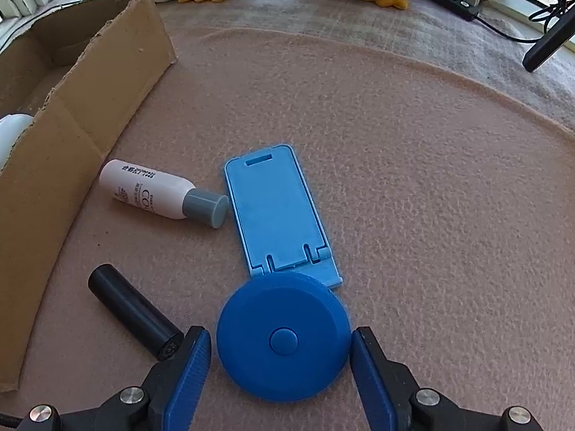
From the camera's view, is it untrue that the round blue disc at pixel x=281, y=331 is not to the left of the white tube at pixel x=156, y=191?
Options: no | yes
Answer: no
To get the white tube sliding away from the round blue disc, which side of it do I hit, left or right, camera view?
Options: right | left
Answer: right
In a NumPy image array indexed as img[row, col] with row 0 at the top, is the row index of the round blue disc smaller than that of the white tube?
Options: yes | no
Answer: no
Between the cardboard box at pixel x=103, y=52 and the image centre, which has the smaller pixel x-coordinate, the object or the centre?
Options: the object | the centre
Answer: the object
